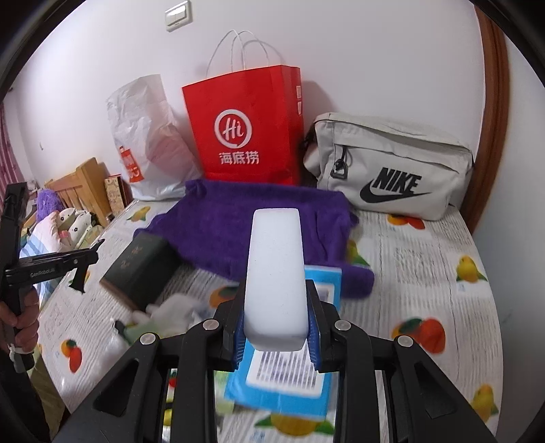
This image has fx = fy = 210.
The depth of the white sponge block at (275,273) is 97 millimeters.
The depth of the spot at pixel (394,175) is 322 millimeters.
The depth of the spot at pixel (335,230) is 308 millimeters.
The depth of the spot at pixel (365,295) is 252 millimeters.
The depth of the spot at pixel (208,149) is 429 millimeters.
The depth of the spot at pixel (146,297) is 252 millimeters.
